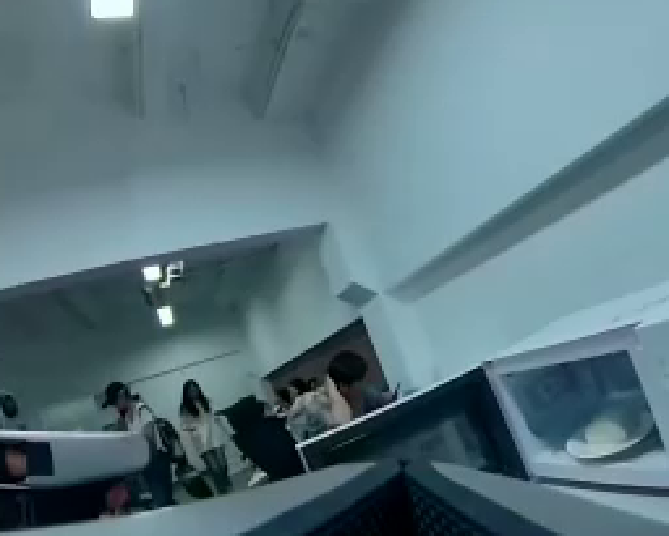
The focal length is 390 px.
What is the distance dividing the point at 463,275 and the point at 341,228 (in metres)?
1.073

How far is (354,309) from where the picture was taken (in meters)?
3.397

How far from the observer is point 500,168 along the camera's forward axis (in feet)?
5.450

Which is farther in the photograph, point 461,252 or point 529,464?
point 461,252

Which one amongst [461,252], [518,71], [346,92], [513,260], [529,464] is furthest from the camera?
[346,92]

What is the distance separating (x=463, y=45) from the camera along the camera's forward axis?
1.674 m

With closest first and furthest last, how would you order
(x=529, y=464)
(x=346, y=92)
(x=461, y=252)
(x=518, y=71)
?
(x=529, y=464), (x=518, y=71), (x=461, y=252), (x=346, y=92)

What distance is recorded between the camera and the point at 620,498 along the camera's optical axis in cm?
42.3

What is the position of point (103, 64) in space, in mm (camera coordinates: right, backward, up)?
(-1599, -2406, 1341)

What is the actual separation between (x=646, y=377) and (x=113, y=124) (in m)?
3.237

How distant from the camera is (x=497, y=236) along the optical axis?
6.354 feet

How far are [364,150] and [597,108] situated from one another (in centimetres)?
165.2

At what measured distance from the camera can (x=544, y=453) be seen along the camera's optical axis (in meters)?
0.603

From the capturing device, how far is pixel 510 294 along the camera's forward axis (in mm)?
1938

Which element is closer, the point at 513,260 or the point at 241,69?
the point at 513,260

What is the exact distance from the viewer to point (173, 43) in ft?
7.829

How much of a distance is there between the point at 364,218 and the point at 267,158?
35.06 inches

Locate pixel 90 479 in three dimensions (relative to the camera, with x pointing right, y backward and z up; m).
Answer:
(-0.146, -0.203, -0.119)

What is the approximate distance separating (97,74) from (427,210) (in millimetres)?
2408

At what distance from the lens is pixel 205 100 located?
9.797 ft

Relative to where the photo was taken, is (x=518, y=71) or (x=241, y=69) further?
(x=241, y=69)

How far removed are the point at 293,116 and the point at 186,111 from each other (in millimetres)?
848

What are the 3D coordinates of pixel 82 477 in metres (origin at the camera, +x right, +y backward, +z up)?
(-0.149, -0.201, -0.117)
